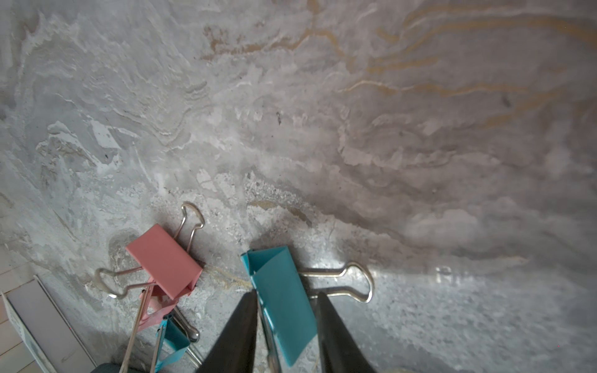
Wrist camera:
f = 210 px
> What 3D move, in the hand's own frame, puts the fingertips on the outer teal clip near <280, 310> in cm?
0.4 centimeters to the left / 1.2 centimeters down / 0.4 centimeters forward.
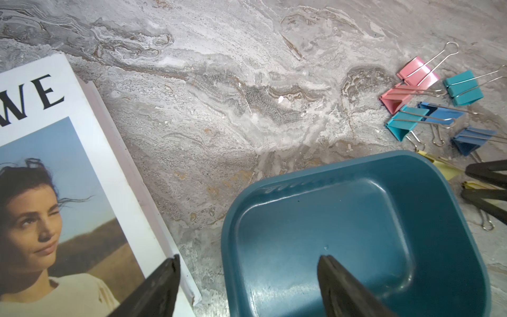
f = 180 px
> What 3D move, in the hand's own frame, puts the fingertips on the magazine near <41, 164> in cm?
17.5 centimeters to the left / 1.7 centimeters up / 6.8 centimeters forward.
